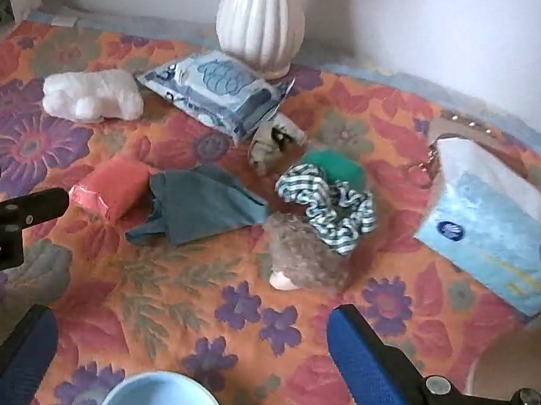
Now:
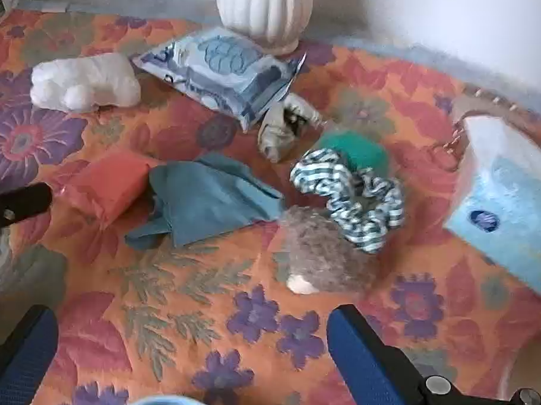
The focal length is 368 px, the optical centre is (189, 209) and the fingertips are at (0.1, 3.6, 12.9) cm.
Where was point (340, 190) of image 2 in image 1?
[318, 199]
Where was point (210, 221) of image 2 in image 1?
[202, 223]
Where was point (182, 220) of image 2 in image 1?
[177, 221]
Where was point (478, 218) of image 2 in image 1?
[445, 228]
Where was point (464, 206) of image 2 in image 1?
[432, 217]
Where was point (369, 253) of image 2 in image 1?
[342, 254]
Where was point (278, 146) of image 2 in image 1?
[265, 160]
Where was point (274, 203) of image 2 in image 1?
[259, 209]
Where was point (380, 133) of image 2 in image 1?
[359, 152]
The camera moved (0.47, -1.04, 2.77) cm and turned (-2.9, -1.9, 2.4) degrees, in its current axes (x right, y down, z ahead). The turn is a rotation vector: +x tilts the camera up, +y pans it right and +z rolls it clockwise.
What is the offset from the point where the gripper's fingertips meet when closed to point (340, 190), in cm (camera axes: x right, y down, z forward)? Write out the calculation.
Same point in image 1: (318, 199)
Lens distortion: too large to triangulate
Depth by eye ~ 18.4 cm
Right of the camera ~ 8.0 cm
Down from the camera ~ -1.0 cm
From the fingertips = (right, down, depth) - fingertips = (8.0, -1.0, 18.4) - (0.1, 3.6, 12.9) = (7.9, -4.6, 5.5) cm
If I closed now, would that point be between the fingertips? no
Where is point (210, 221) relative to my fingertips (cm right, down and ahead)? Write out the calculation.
Same point in image 1: (202, 223)
Lens distortion: small
With the camera's turn undone = (202, 223) rotated by (2.9, 1.9, -2.4) degrees = (214, 204)
Disparity in y = 204 - 221 = -17 px
Pixels from centre = 204 - 209 = -5 px
Depth = (focal length * move down - pixels from centre * move ahead) / disparity = (368 * (-1.04) - (-5) * 2.77) / (-17) = (-382.72 - (-13.85)) / (-17) = -368.87 / (-17) = 21.7 cm
Right of the camera = (x - centre x) * depth / focal length = (210 - 189) * 21.7 / 368 = 1.2 cm
Down from the camera = (y - centre y) * depth / focal length = (221 - 209) * 21.7 / 368 = 0.7 cm
From the fingertips = (right, down, depth) - fingertips = (1.2, 0.7, 21.7) - (0.1, 3.6, 12.9) = (1.1, -2.9, 8.8) cm
If I closed now, would that point be between the fingertips? no
